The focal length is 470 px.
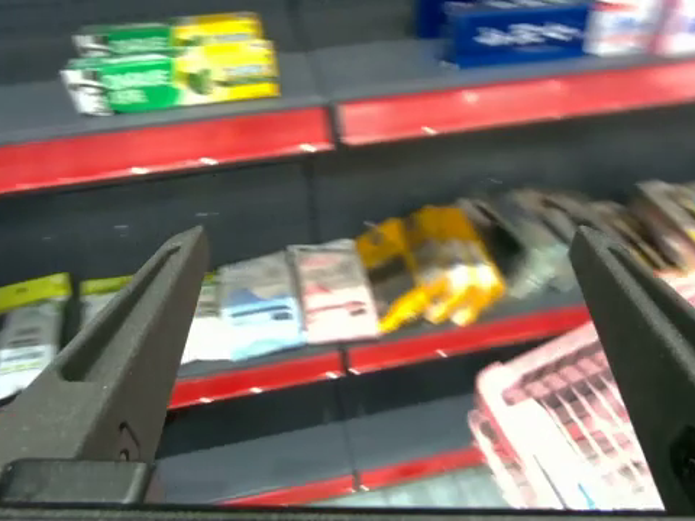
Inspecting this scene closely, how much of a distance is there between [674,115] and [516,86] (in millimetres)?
622

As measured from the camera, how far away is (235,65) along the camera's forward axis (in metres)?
0.46

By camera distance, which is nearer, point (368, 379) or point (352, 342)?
point (352, 342)

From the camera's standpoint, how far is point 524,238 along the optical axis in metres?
0.83

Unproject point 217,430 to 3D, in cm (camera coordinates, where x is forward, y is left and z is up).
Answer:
(109.9, 30.5, -40.3)

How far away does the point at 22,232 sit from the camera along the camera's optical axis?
2.698 feet

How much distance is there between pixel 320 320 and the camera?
764 mm

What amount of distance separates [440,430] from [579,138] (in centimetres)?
70.2

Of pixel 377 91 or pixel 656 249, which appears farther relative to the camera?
pixel 656 249

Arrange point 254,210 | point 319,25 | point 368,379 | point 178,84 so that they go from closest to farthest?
point 178,84 → point 319,25 → point 254,210 → point 368,379

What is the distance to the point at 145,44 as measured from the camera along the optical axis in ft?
1.72

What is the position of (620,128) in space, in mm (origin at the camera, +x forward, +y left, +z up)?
(902, -529, 256)

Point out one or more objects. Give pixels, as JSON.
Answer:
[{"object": "pink wire cart", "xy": [569, 420]}]

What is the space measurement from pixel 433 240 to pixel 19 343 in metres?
0.72

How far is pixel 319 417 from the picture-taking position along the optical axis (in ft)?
3.67

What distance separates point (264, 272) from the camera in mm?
836

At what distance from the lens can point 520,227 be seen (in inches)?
33.60

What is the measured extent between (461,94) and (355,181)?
16.06 inches
